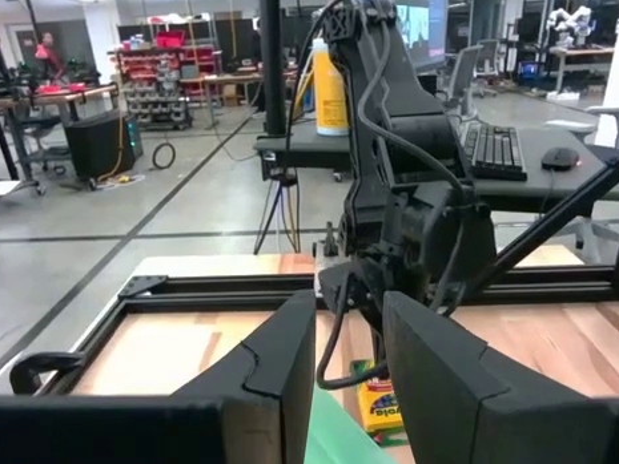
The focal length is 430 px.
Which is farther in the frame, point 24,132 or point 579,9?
point 579,9

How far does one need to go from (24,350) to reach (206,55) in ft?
12.421

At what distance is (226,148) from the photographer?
4.912m

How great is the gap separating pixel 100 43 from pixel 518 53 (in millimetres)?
4571

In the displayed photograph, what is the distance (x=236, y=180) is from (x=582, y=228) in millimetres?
2701

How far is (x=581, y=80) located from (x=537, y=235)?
5.210 m

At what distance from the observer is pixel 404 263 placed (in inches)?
15.93

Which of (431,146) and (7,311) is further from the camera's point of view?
(7,311)

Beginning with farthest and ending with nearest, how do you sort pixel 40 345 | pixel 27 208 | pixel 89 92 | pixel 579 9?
pixel 579 9
pixel 89 92
pixel 27 208
pixel 40 345

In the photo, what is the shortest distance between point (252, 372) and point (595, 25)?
585.3 centimetres

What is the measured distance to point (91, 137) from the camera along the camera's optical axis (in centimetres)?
379.2

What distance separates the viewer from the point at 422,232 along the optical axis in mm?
348

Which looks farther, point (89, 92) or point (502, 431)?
point (89, 92)

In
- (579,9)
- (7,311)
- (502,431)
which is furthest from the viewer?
(579,9)

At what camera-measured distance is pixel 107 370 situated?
0.526m

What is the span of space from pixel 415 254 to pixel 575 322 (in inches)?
12.80

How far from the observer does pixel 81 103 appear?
3.934 meters

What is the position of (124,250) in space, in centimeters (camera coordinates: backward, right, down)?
(-274.6, -118.2, 11.8)

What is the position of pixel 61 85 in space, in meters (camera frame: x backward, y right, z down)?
(-3.946, -2.285, -1.352)

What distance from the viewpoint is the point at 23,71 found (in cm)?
378.1

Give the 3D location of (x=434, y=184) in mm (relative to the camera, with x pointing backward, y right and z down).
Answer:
(-364, 106, -41)

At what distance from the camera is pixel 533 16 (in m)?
4.544

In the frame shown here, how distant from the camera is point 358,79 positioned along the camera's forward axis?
21.23 inches
